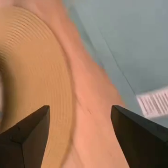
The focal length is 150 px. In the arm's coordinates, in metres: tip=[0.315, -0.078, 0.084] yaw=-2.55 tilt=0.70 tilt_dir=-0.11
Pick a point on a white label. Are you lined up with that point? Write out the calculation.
White label: at (161, 101)
Where the gripper would land, going straight down: (113, 104)
Gap right in the image ≈ 0.049 m
Gap up in the image ≈ 0.005 m
Image right, in the arm's axes = (cos(yaw), sin(yaw)) = (cos(-2.55), sin(-2.55)) = (-0.830, -0.558)
Image up, in the arm's axes = (-sin(yaw), cos(yaw)) = (0.558, -0.830)
Move = gap right * image right + gap up * image up = 0.049 * (-0.830, -0.558) + 0.005 * (0.558, -0.830) = (-0.038, -0.031) m
Target = tip + move = (0.315, -0.078) + (-0.038, -0.031) = (0.277, -0.109) m
Distance to move = sqrt((-0.038)^2 + (-0.031)^2) = 0.049 m
Lined up (within 0.02 m)? 0.049 >= 0.02, so no
